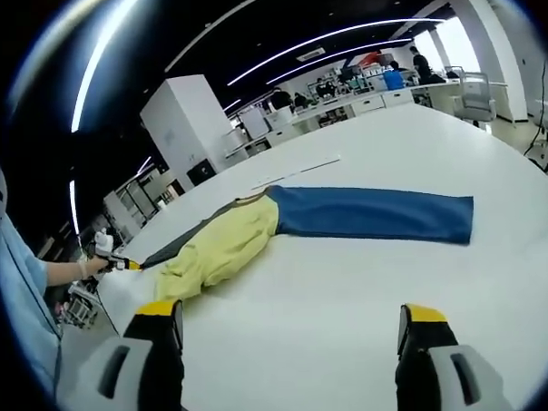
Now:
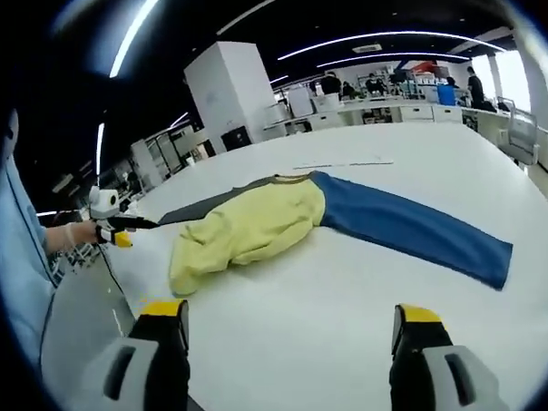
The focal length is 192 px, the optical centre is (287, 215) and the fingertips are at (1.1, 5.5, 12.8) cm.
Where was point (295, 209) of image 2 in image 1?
[253, 225]
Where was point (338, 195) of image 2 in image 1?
[291, 203]
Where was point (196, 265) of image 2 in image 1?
[175, 293]
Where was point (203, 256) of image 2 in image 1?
[180, 284]
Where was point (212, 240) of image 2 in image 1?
[187, 270]
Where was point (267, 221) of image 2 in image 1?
[229, 242]
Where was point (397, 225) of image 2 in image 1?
[349, 214]
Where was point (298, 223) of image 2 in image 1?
[255, 237]
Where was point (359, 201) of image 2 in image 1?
[311, 203]
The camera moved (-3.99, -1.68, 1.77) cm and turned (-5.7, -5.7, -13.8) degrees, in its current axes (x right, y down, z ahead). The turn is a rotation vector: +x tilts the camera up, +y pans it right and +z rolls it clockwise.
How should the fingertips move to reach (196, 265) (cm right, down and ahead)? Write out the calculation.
Same point in image 1: (175, 293)
Lens distortion: too large to triangulate
Depth ≈ 24.8 cm
Right of the camera ≈ -13.1 cm
Down from the camera ≈ 7.1 cm
From the fingertips = (right, down, depth) − fingertips = (-13.1, 7.1, 24.8) − (1.1, 5.5, 12.8) = (-14.2, 1.6, 12.0) cm
Would closing now pinch that exact spot? no
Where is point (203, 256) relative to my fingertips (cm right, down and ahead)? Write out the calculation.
Same point in image 1: (180, 284)
Lens distortion: too large to triangulate
Depth ≈ 26.4 cm
Right of the camera ≈ -12.6 cm
Down from the camera ≈ 6.1 cm
From the fingertips = (right, down, depth) − fingertips = (-12.6, 6.1, 26.4) − (1.1, 5.5, 12.8) = (-13.7, 0.6, 13.6) cm
Would closing now pinch that exact spot? no
